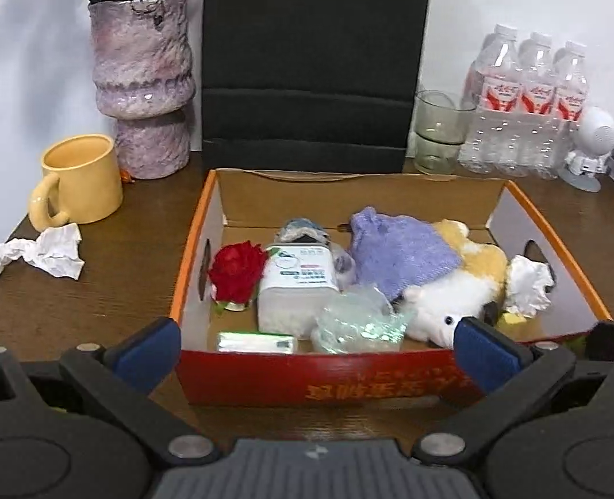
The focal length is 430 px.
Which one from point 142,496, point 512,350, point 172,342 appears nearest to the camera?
point 142,496

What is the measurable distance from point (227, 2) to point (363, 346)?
15.13 inches

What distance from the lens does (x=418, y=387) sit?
0.980 ft

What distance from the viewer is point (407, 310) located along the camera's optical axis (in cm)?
34.0

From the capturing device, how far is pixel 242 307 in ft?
1.233

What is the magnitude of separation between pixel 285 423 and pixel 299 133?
346mm

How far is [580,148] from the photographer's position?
0.599m

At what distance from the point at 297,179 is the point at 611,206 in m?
0.529

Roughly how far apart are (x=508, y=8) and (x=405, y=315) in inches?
19.91

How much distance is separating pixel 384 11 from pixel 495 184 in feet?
0.774

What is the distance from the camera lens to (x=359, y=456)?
0.060 metres

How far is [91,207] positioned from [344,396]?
0.359m

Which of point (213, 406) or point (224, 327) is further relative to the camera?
point (224, 327)

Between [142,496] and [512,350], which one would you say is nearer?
[142,496]

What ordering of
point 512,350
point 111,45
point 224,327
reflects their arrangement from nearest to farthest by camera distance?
point 512,350
point 224,327
point 111,45

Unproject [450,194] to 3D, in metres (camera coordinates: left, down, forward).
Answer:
(-0.162, -0.061, 0.466)

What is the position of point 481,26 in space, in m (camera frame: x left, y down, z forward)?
(-0.256, -0.323, 0.530)

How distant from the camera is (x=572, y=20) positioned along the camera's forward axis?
50.7 cm

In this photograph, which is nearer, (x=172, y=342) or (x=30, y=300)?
(x=172, y=342)

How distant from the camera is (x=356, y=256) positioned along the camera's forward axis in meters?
0.425

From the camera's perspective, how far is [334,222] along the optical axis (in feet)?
1.576

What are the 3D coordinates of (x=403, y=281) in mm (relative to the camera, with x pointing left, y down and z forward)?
(-80, 27, 351)

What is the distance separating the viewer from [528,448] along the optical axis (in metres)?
0.056
